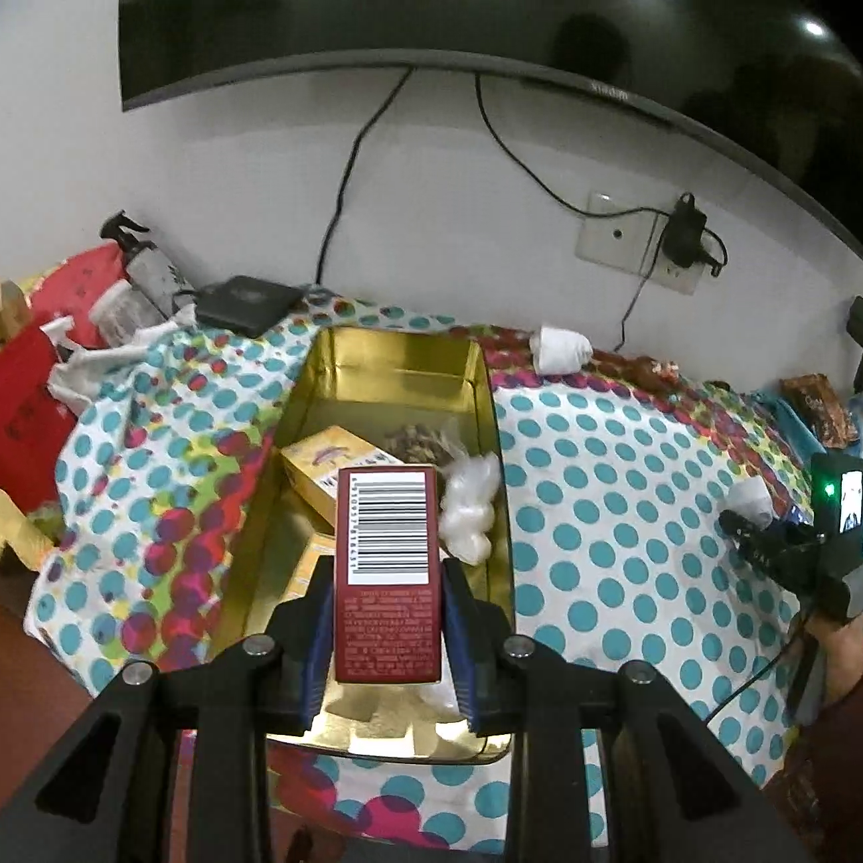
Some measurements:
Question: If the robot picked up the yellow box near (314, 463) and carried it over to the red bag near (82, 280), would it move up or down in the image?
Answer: Up

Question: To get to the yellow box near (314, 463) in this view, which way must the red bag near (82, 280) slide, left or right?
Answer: Right

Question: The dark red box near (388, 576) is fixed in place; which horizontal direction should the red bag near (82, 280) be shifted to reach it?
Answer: Right

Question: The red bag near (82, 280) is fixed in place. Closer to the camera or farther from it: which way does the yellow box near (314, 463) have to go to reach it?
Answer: Farther

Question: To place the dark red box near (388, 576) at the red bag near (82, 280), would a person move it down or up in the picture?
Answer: Up

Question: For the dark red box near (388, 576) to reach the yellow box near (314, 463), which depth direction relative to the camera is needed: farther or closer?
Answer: Farther

